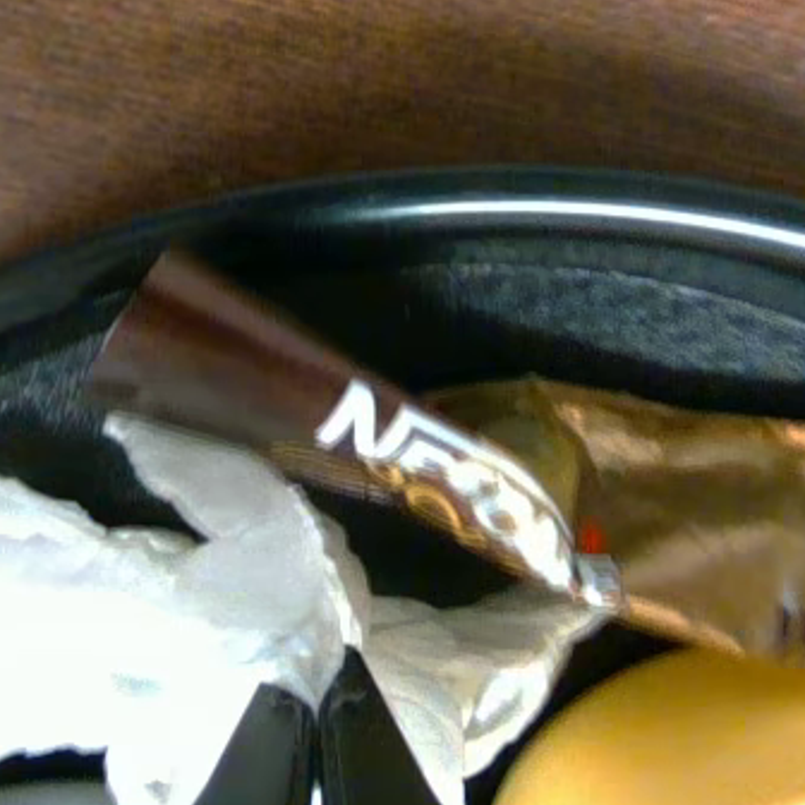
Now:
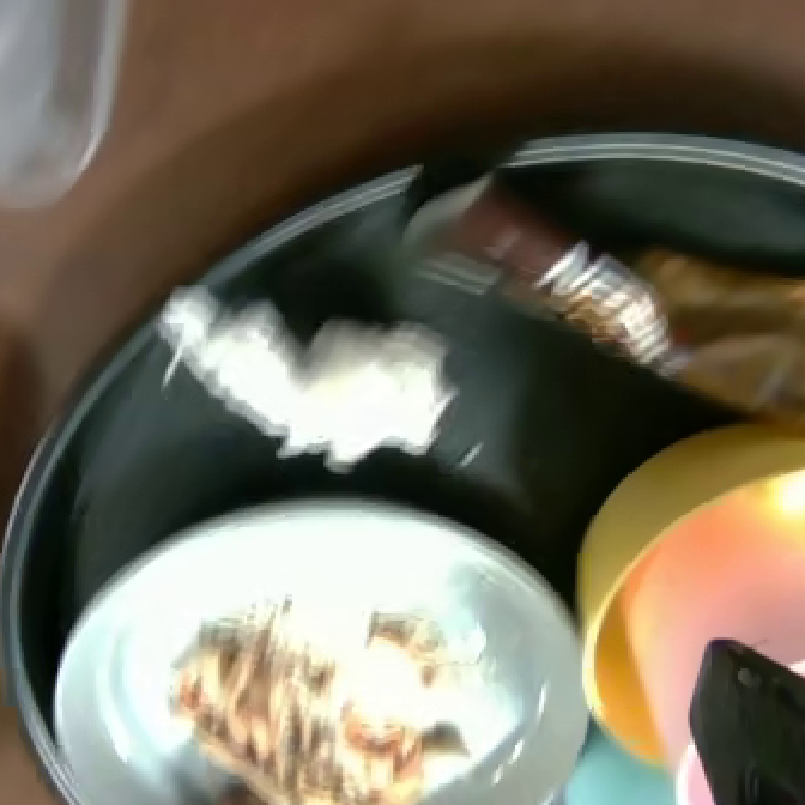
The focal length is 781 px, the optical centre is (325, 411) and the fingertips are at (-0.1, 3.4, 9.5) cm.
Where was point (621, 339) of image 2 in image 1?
[503, 538]
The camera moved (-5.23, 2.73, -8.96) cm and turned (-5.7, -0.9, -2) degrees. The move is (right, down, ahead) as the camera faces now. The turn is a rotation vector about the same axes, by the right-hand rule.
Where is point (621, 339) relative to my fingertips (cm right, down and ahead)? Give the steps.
Match in image 1: (503, 538)
Lens distortion: small
With the camera's turn undone = (503, 538) rotated by (5.7, 0.9, 2) degrees = (511, 466)
Shift in y = 466 - 339 = 127 px
Pixels from centre = 466 - 411 = 55 px
Depth = (focal length × move down - pixels from centre × move ahead) / shift = (781 × 2.73 - 55 × (-8.96)) / 127 = (2132.13 - (-492.8)) / 127 = 2624.93 / 127 = 20.7 cm
Right of the camera = (x - centre x) × depth / focal length = (621 - 325) × 20.7 / 781 = 7.8 cm
Down from the camera = (y - centre y) × depth / focal length = (339 - 411) × 20.7 / 781 = -1.9 cm
Offset = (right, down, depth) - fingertips = (7.8, -1.9, 20.7) - (-0.1, 3.4, 9.5) = (7.9, -5.3, 11.2) cm
Between the fingers? no
